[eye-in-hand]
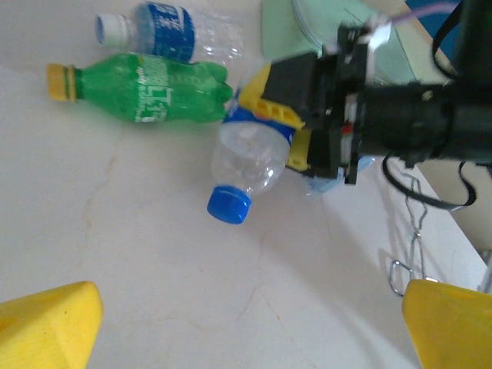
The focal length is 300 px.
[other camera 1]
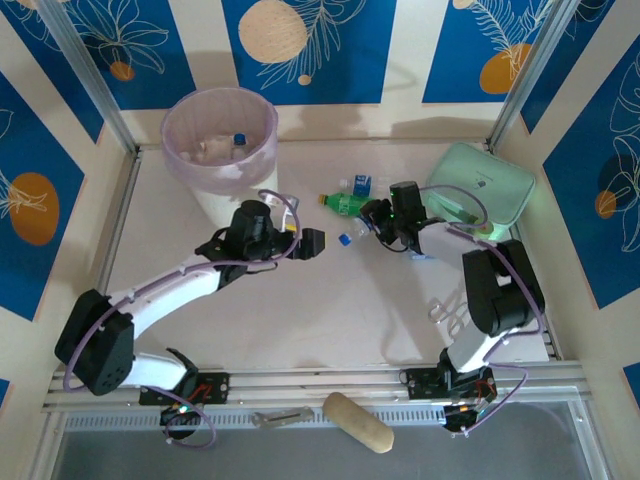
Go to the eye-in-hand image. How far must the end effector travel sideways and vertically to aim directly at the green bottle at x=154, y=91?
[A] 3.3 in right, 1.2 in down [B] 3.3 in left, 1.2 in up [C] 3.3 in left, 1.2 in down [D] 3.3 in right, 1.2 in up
[B] 3.3 in left, 1.2 in up

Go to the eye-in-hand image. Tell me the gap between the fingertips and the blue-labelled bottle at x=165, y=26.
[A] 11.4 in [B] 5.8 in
[A] 11.4 in

